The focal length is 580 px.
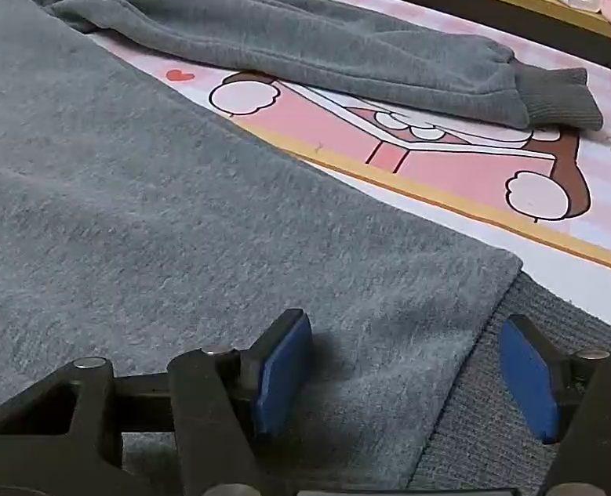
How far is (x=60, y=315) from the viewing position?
14.4 cm

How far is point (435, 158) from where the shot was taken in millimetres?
280

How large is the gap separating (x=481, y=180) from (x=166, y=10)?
223 millimetres

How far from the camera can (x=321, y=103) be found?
12.26 inches

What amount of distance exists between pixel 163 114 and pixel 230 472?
0.202 metres

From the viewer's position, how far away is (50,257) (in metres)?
0.159

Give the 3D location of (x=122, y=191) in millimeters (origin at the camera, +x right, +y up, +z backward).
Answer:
(-64, 18, -198)

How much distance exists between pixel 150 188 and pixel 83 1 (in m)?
0.206

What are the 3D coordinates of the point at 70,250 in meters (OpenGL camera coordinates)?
(-0.069, -0.002, -0.162)

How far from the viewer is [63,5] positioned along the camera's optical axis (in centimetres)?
33.4

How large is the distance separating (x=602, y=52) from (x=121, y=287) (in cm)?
52.5

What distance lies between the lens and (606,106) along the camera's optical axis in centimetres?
38.5

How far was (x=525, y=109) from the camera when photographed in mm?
317

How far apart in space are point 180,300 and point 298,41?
232mm

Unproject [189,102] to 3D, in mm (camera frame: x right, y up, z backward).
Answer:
(-52, 63, -250)

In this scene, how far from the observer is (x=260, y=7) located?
0.338 meters

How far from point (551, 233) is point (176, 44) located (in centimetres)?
23.5

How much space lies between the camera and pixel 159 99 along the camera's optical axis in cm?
25.2
